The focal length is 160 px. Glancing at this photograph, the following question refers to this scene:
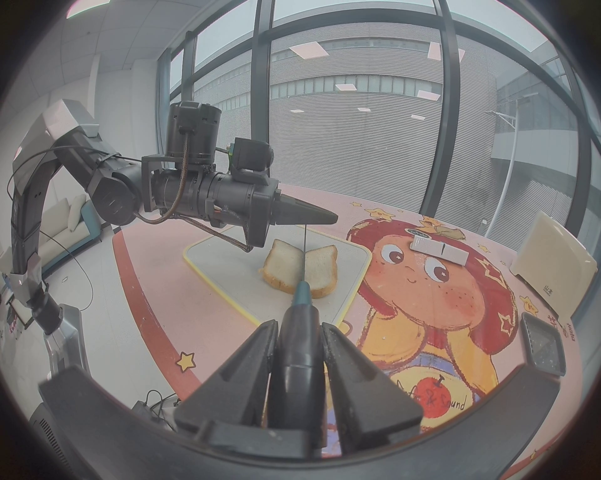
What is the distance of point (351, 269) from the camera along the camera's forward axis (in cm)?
22.1

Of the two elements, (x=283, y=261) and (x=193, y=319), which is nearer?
(x=193, y=319)

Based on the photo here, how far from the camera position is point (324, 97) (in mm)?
1008

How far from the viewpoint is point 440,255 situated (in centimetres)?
24.2

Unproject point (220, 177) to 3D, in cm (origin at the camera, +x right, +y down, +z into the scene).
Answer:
(-8.2, -6.6, 15.4)

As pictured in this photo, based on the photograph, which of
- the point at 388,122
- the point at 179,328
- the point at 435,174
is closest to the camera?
the point at 179,328

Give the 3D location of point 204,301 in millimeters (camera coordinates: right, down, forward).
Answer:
(-110, 72, 165)

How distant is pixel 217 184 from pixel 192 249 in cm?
15.6

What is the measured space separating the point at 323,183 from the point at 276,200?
4.232 ft

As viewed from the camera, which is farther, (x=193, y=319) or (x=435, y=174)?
(x=435, y=174)

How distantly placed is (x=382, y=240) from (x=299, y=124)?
4.452ft

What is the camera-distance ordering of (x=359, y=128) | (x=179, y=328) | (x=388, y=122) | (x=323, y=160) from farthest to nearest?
(x=323, y=160) > (x=359, y=128) > (x=388, y=122) > (x=179, y=328)

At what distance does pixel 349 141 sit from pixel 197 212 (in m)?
1.276

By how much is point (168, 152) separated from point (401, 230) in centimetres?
42.8

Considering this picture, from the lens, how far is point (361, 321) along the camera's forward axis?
15.4cm

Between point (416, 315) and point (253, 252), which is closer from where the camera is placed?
point (416, 315)

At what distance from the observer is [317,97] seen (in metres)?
1.031

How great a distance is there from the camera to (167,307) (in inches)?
5.91

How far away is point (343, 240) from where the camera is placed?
28.4 centimetres

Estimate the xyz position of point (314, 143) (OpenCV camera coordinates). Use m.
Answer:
(0.128, -0.805, 1.233)

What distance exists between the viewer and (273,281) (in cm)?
18.4

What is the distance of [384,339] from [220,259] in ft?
0.764

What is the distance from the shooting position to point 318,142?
1.214 meters
